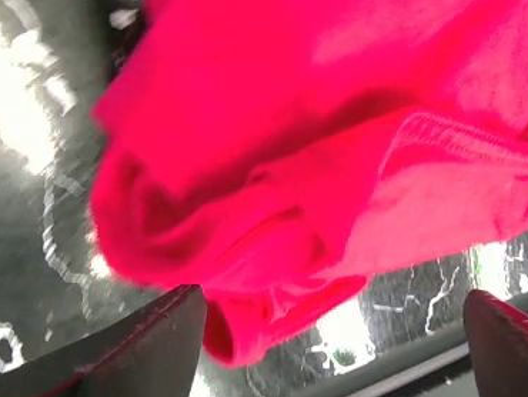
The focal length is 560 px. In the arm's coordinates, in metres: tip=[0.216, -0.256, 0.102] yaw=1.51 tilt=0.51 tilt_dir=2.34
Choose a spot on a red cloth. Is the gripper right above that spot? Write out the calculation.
Red cloth: at (360, 92)
Spot straight below the gripper: (290, 231)
Gap right in the image ≈ 0.029 m
Gap up in the image ≈ 0.041 m
Image right, in the arm's axes = (cos(yaw), sin(yaw)) = (cos(1.51), sin(1.51)) = (0.061, 0.998)
Image up, in the arm's axes = (-sin(yaw), cos(yaw)) = (-0.998, 0.061)
Move = gap right × image right + gap up × image up = 0.029 × (0.061, 0.998) + 0.041 × (-0.998, 0.061) = (-0.039, 0.031) m
New position = tip + move = (0.216, -0.256) + (-0.039, 0.031) = (0.177, -0.225) m
Distance to move = √((-0.039)² + 0.031²) = 0.050 m
Lined up (within 0.02 m)? 0.050 ≥ 0.02, so no
